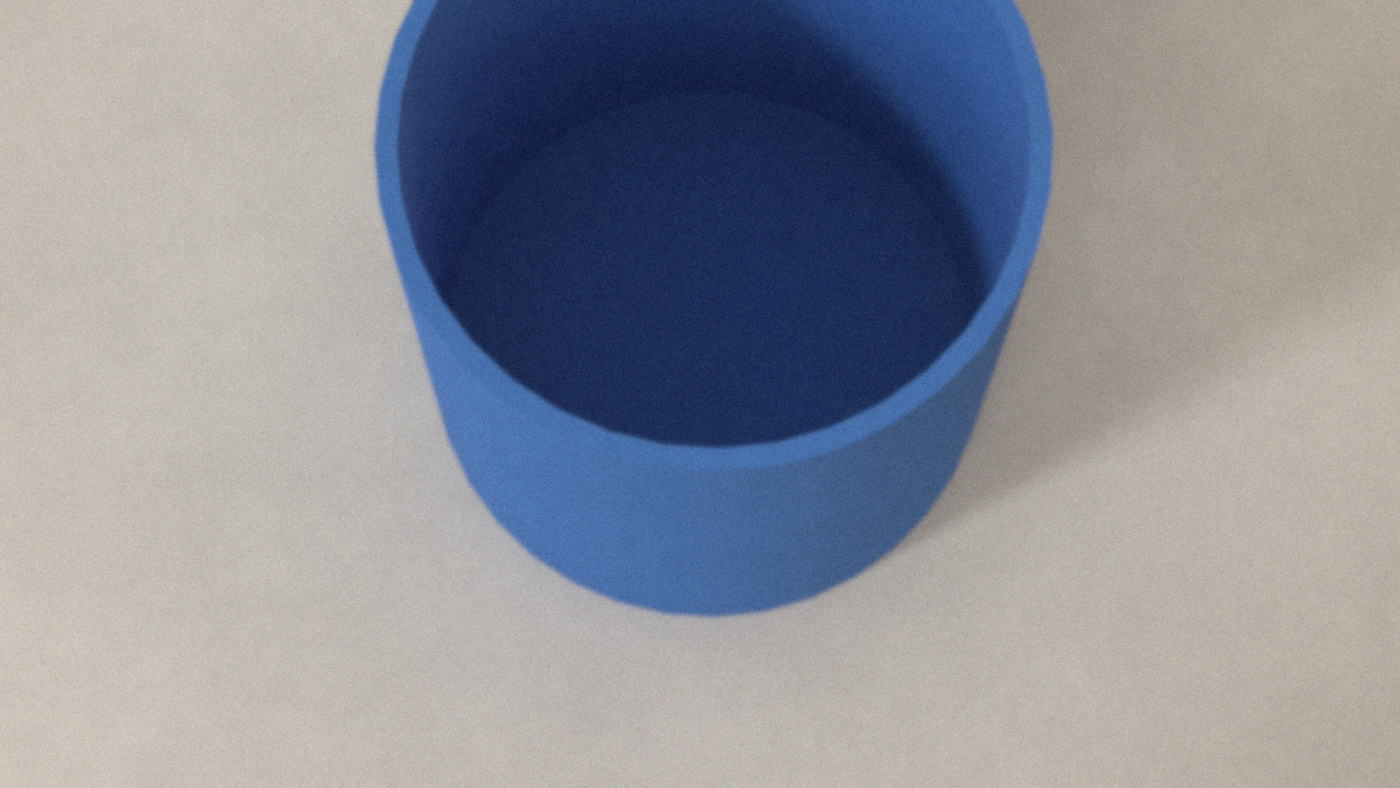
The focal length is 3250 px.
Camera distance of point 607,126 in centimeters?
53.1 centimeters

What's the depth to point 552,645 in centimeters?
51.3 centimeters

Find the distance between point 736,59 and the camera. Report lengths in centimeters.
51.7 centimeters

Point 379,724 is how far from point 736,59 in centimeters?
11.9 centimeters

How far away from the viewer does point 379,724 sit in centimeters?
51.0 centimeters

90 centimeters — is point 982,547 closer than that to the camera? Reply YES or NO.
YES

